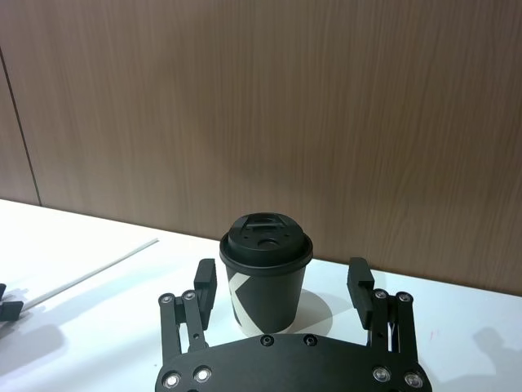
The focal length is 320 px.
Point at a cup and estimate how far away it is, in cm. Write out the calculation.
Location: (265, 249)
Opposite edges: (228, 278), (305, 267)
Span in the image = √((305 - 228)² + (278 - 267)²) = 78 px
Physical span ≈ 7.1 cm
Depth = focal length × physical span / span in the image = 320 × 7.1 / 78 = 29.1 cm
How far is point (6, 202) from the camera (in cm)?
62.1
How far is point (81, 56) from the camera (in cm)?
46.4
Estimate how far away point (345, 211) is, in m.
0.423
